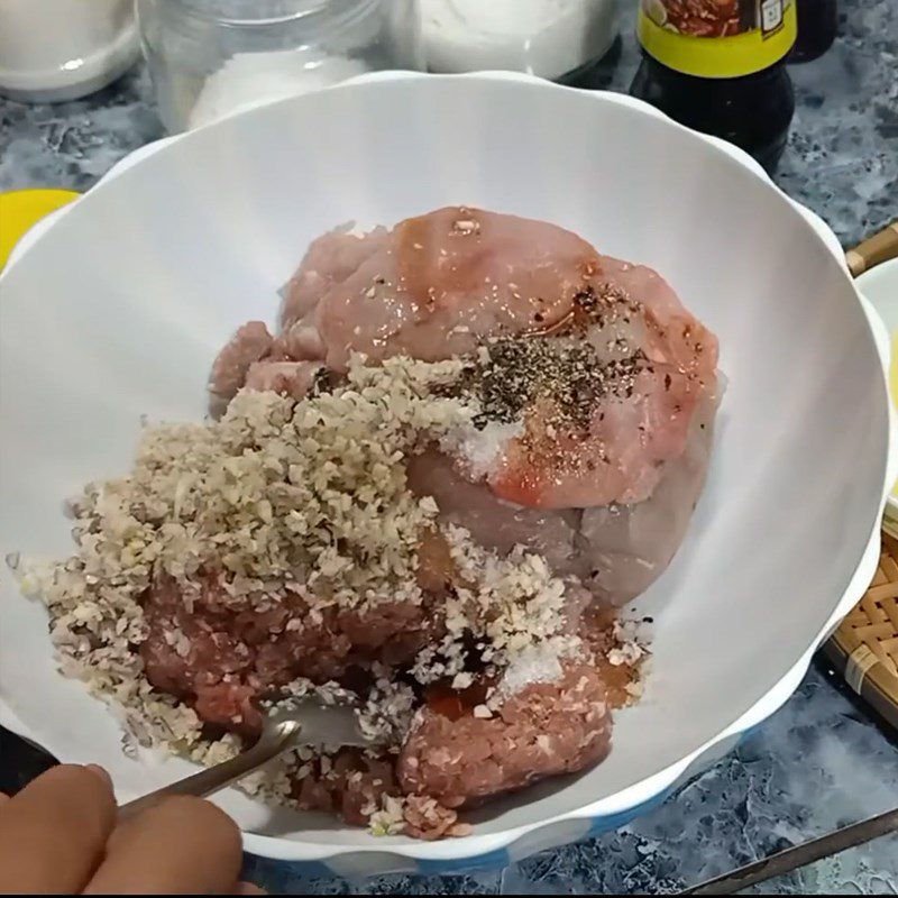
Tell me the distance from the camera to the fork handle at (216, 773). Tell me briefly.
About 0.456 meters from the camera.
